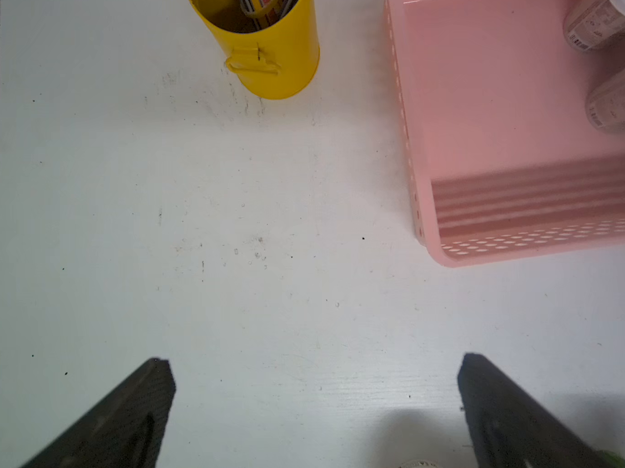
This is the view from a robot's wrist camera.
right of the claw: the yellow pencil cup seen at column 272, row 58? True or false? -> False
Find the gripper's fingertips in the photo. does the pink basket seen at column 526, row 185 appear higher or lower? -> Higher
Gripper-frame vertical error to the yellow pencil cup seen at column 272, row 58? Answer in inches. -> 2.8 inches up
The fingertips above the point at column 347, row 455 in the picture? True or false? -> True
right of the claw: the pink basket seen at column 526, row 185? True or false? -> True
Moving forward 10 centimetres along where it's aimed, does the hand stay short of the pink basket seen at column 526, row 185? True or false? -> True
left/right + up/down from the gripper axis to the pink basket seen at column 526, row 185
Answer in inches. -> 8.0 inches right; 1.4 inches down
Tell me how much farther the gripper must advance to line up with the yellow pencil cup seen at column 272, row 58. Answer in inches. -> Approximately 7.7 inches
